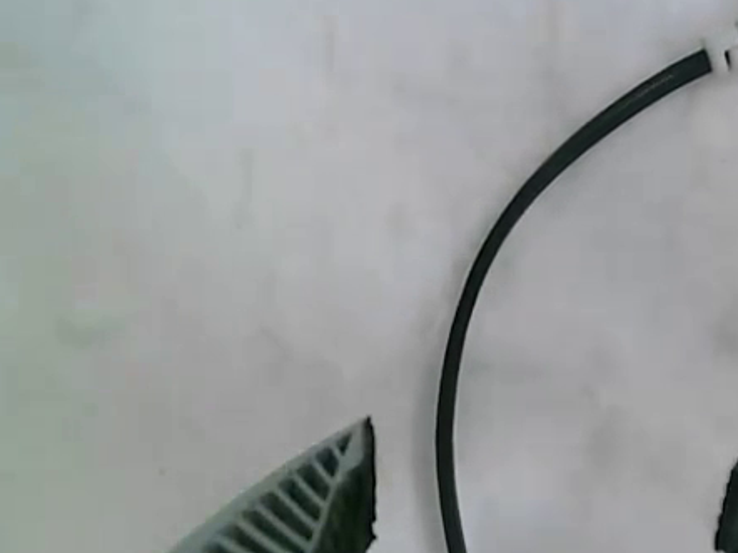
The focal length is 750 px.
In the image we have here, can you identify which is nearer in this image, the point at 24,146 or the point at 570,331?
the point at 570,331

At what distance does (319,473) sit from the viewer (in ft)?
0.36

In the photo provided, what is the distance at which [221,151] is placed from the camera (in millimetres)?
169

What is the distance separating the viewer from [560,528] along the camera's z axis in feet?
0.48

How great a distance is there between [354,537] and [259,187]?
0.274ft

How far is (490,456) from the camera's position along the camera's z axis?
151mm

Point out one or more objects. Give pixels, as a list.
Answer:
- black cord (448, 393)

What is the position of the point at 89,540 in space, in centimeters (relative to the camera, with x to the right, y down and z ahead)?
(-6.0, 5.7, 16.6)

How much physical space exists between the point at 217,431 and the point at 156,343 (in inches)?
0.93

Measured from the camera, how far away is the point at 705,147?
15.0cm

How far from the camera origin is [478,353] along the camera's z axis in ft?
0.50

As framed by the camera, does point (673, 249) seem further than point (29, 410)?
No

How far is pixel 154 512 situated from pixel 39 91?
0.320 feet

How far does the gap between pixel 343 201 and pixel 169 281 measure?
0.04 meters

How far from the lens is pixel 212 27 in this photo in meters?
0.17

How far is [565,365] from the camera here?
150 millimetres

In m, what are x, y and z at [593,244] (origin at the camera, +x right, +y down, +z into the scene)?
(0.046, -0.006, 0.151)
